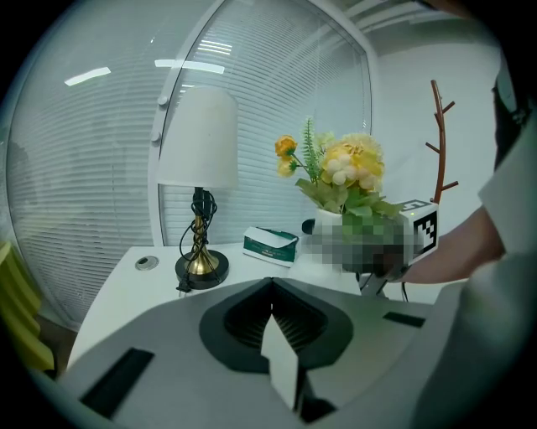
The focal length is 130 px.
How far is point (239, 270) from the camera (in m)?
0.31
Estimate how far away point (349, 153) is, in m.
0.14
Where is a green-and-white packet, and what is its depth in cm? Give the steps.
Position in the image: (271, 245)
Endpoints: (243, 238), (295, 251)
Apparent span = sqrt((295 - 243)^2 + (251 - 238)^2) = 54 px
True span ≈ 15.1 cm
Depth = focal length * true span / apparent span = 130 * 15.1 / 54 = 36.4 cm
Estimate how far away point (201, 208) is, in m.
0.23
